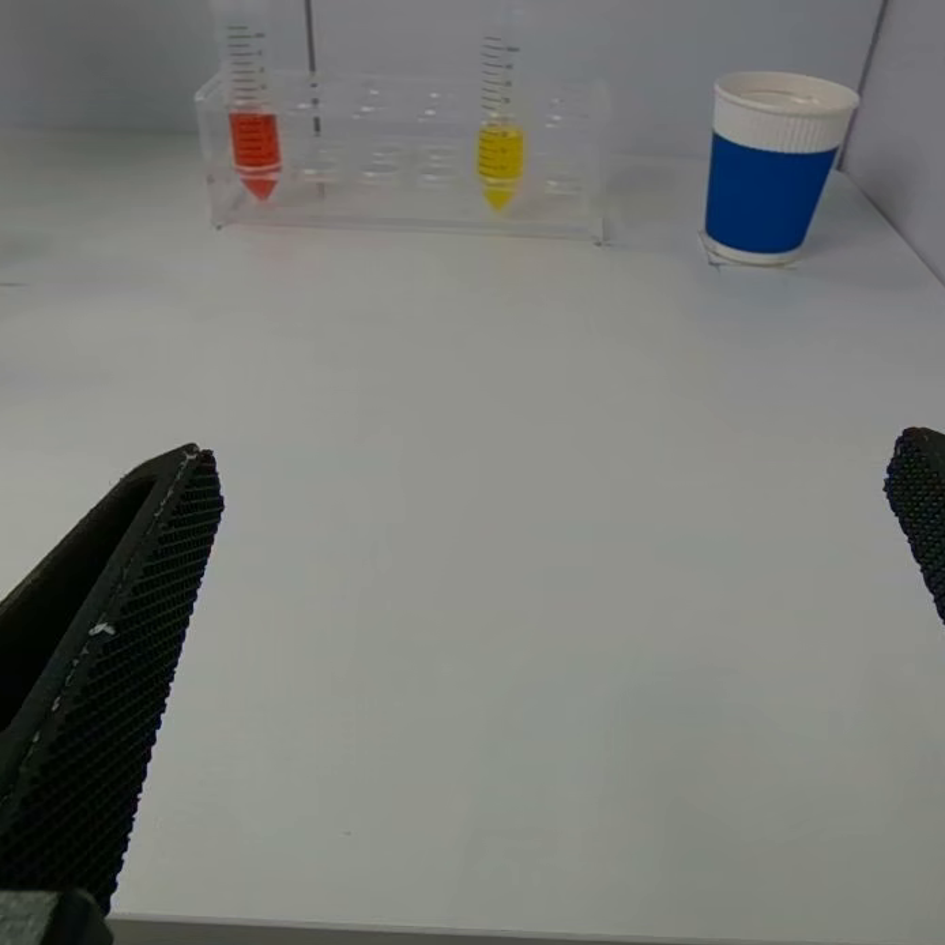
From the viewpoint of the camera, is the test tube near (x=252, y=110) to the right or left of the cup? Left
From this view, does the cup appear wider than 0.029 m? Yes
